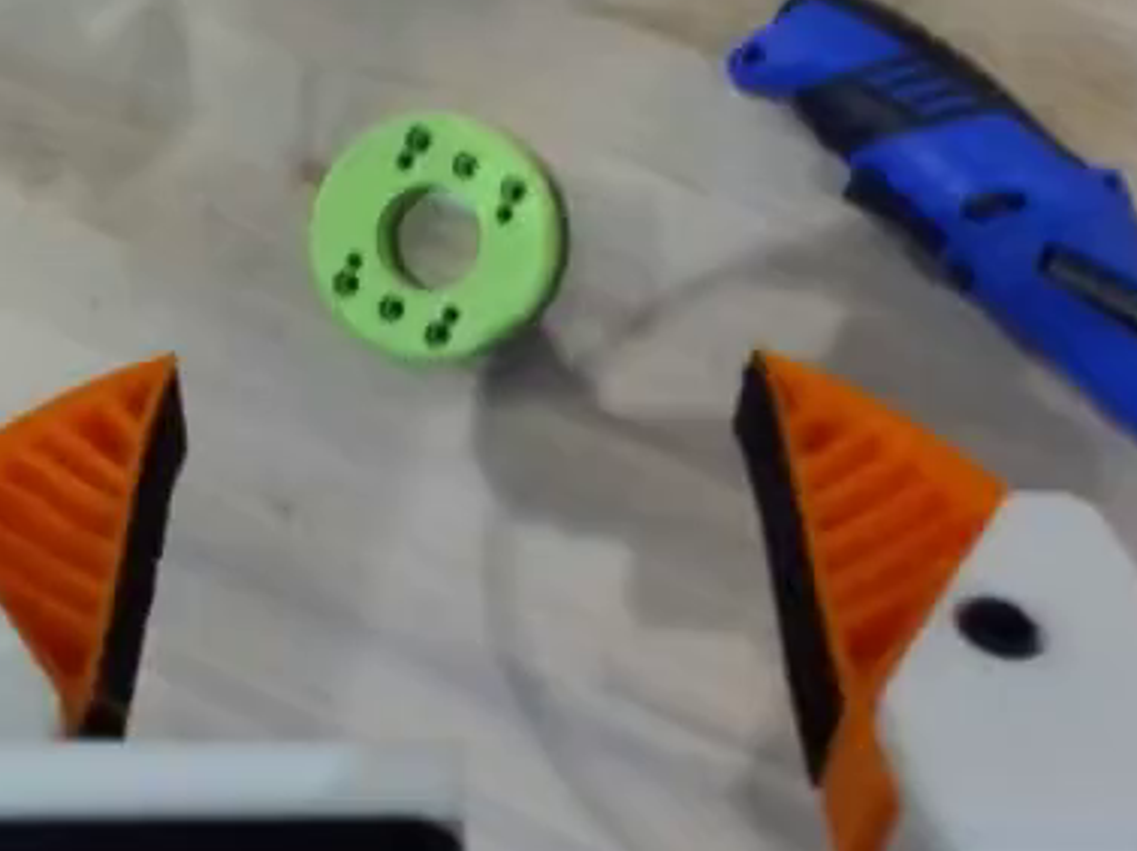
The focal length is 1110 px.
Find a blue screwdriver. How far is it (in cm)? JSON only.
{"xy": [1020, 218], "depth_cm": 32.2}
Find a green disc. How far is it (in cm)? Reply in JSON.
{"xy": [423, 155], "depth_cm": 38.6}
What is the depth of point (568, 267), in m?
0.394
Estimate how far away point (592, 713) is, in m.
0.399
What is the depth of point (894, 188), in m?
0.337
